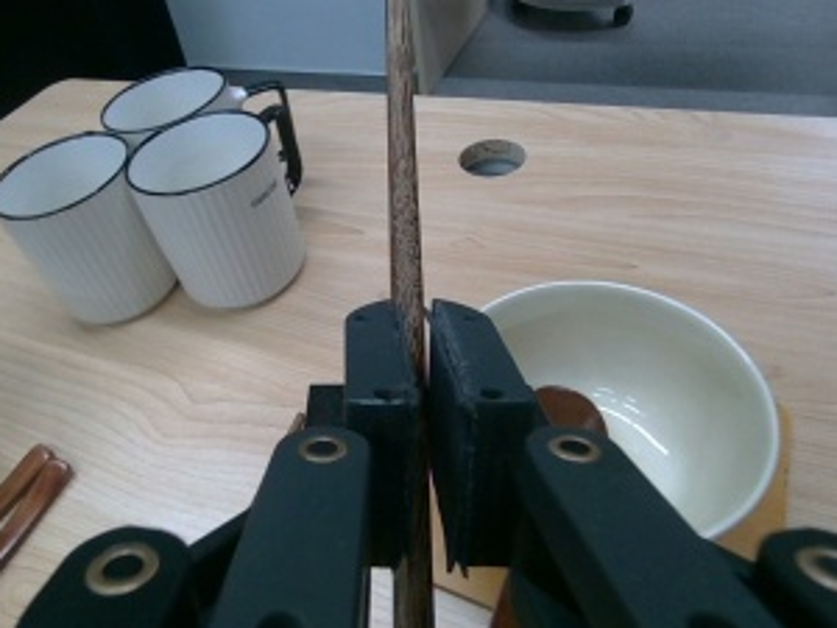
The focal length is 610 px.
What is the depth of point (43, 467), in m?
0.325
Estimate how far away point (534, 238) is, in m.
0.388
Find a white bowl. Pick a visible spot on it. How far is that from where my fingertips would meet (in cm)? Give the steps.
Where the fingertips would meet: pixel (408, 347), depth: about 11.2 cm
White bowl: pixel (604, 339), depth: about 27.1 cm
Ahead = object depth - fingertip depth = 27.1 - 11.2 = 15.9 cm
Right of the fingertips: about 10.0 cm
Down from the fingertips: about 0.6 cm
Total distance = sqrt(ahead^2 + right^2 + down^2) = sqrt(15.9^2 + 10.0^2 + 0.6^2) = 18.8 cm
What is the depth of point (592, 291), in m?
0.262
